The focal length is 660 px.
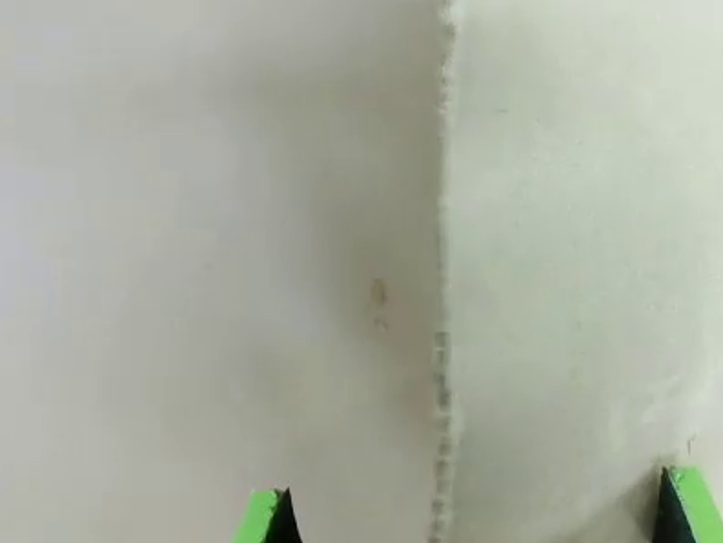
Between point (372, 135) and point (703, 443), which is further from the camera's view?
point (372, 135)

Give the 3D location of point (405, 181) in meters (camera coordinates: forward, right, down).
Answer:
(0.264, 0.017, -0.036)

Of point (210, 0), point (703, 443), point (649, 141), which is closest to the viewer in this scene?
point (649, 141)

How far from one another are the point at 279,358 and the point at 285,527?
0.147m

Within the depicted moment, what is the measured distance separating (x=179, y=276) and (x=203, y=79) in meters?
0.082

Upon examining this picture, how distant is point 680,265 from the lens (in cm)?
13.4

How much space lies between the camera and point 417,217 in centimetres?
26.6

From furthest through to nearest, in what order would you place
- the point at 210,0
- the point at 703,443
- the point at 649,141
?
1. the point at 210,0
2. the point at 703,443
3. the point at 649,141

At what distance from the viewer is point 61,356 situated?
28.0cm

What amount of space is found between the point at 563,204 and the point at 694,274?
2.00 inches

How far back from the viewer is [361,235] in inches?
10.54

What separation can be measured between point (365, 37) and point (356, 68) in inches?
0.53

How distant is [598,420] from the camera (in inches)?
4.80

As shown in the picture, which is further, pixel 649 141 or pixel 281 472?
pixel 281 472

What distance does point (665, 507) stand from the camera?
0.434 feet

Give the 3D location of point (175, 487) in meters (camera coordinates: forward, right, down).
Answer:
(0.285, -0.087, 0.098)

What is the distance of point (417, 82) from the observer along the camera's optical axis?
0.259 m

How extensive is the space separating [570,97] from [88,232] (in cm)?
22.5

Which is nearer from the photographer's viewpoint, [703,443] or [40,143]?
[703,443]

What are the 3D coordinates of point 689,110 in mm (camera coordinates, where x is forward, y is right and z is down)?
(132, 72, -37)

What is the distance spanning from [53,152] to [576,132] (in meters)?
0.236

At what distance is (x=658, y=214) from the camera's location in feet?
0.418

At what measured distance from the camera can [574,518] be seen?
0.121m
